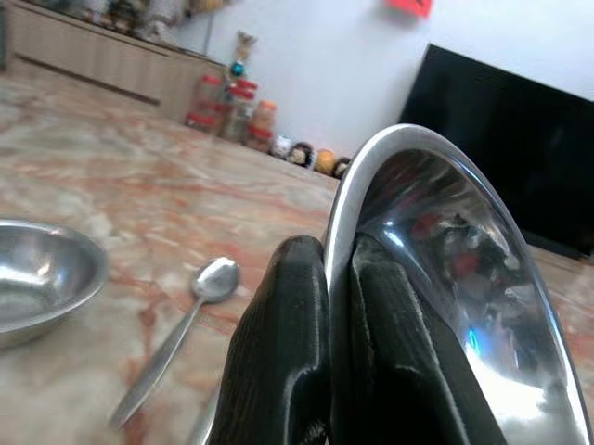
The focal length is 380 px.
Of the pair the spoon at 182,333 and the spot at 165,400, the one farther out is the spoon at 182,333.
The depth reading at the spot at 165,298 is 32.5 cm.
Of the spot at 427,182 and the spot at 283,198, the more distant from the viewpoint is the spot at 283,198.
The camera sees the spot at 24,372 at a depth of 22.4 cm.
